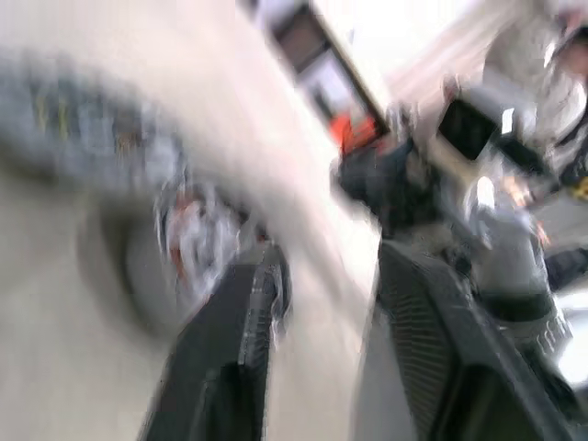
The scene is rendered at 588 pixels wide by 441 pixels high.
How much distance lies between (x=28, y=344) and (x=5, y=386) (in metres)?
0.013

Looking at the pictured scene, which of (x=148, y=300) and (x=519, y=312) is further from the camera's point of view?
(x=519, y=312)

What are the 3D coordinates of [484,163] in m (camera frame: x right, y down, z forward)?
(0.120, -0.037, 0.225)

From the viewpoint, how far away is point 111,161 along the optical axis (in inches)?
6.45

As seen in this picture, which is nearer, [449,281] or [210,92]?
[449,281]

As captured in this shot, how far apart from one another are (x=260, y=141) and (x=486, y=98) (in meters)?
0.235

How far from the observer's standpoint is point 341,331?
0.304 meters

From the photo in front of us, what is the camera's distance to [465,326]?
61mm

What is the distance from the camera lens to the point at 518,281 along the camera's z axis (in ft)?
1.032

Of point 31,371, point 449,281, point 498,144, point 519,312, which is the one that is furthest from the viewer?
point 519,312

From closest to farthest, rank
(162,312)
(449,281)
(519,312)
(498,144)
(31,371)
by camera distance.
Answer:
(449,281) < (31,371) < (162,312) < (498,144) < (519,312)

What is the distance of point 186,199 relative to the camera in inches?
7.15

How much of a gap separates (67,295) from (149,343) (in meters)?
0.036

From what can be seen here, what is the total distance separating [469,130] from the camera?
0.221m

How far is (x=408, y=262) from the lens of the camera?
78mm

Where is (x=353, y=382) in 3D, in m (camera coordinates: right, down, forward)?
(0.045, 0.123, 0.274)

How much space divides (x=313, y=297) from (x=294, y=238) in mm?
59

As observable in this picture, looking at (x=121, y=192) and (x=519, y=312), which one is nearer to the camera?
(x=121, y=192)

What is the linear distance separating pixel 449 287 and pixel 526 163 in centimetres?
19.1

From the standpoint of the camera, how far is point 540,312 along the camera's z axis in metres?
0.323

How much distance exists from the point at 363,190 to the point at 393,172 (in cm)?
2.4

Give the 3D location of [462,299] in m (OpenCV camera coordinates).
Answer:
(0.031, 0.014, 0.066)

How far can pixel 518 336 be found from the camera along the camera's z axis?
0.334 metres
